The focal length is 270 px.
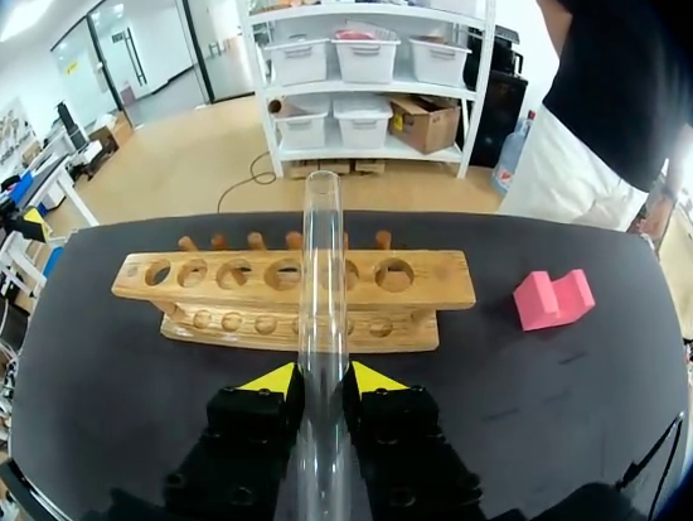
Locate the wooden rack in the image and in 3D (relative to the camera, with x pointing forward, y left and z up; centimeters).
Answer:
[446, 280], at (13.7, -5.4, -1.1)

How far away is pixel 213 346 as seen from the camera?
20.1 cm

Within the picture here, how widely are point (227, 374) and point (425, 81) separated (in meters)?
1.431

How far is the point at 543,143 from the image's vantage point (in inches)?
16.63

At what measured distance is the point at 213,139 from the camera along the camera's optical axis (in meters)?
2.000

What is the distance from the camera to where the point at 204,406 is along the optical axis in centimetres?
16.9

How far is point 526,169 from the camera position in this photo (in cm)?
49.4

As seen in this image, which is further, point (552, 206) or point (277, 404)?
point (552, 206)

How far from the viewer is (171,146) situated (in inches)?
80.20

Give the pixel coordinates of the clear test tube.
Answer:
(320, 278)

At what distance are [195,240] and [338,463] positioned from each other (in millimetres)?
277

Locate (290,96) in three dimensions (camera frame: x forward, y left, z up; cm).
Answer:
(139.3, 32.9, 101.4)

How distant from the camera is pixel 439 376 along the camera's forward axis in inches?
7.30

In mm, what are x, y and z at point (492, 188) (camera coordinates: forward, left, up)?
(1484, -935, 463)

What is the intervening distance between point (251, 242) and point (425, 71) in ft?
4.382

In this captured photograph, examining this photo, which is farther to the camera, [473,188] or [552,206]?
[473,188]

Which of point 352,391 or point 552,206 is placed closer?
point 352,391

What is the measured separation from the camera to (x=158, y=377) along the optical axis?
17.8 cm

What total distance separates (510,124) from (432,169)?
64.3 cm
